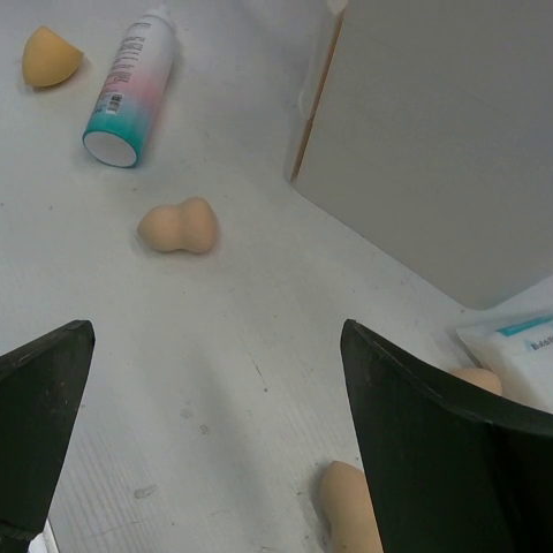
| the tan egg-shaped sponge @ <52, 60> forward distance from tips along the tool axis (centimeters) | 29 |
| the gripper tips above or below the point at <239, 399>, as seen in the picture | above |
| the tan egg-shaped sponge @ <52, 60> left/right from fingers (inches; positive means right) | -6 |
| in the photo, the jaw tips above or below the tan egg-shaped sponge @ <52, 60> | below |
